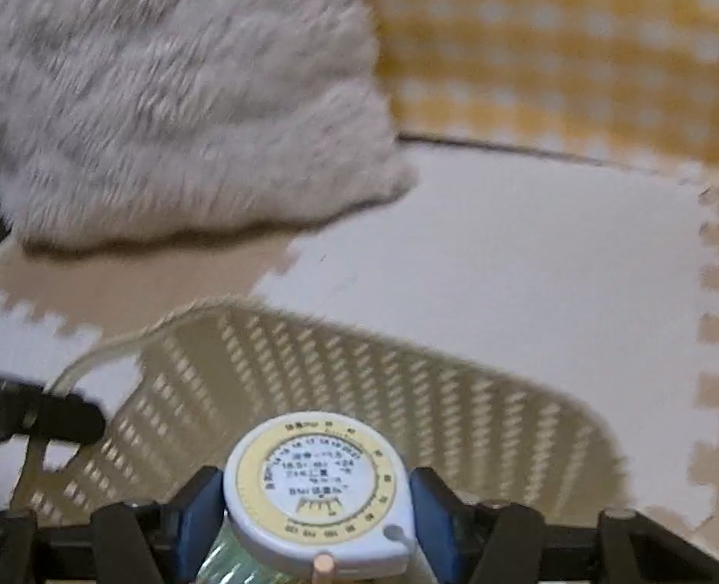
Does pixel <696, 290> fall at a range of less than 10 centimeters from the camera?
no
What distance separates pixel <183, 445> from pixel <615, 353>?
23.3 centimeters
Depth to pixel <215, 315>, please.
23.2 centimeters
